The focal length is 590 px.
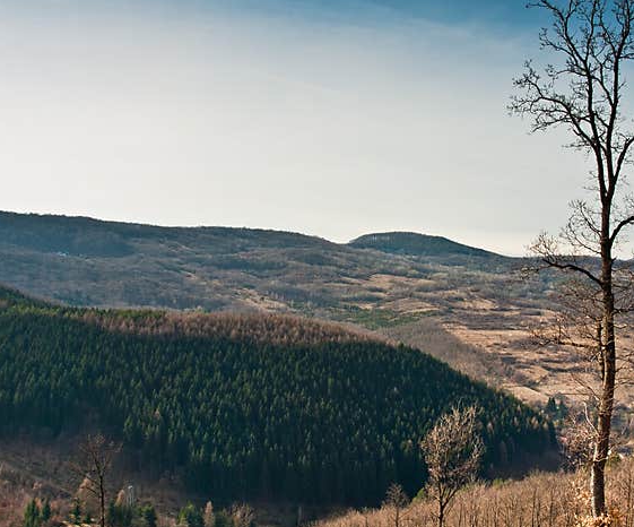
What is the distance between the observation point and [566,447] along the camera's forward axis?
14173 millimetres

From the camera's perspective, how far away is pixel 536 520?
57883mm

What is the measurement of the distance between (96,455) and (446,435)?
1870cm

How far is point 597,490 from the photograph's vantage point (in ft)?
42.5

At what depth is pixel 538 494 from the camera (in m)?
65.8

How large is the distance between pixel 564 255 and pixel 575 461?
17.1ft

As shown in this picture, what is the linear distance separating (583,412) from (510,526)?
53647mm

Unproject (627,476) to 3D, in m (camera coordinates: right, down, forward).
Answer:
(32.64, 22.44, 57.77)

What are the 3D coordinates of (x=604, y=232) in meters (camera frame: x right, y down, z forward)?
(6.91, -0.74, 13.59)

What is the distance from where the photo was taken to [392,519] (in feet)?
241

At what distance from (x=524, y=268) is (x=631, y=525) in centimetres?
4748

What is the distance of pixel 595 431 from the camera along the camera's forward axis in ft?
43.5

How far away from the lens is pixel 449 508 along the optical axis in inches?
2674

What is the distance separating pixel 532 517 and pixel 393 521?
806 inches

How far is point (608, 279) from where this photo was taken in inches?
524

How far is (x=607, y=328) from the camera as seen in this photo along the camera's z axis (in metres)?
13.1

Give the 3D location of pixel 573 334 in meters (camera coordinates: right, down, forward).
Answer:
(6.30, 1.74, 13.82)
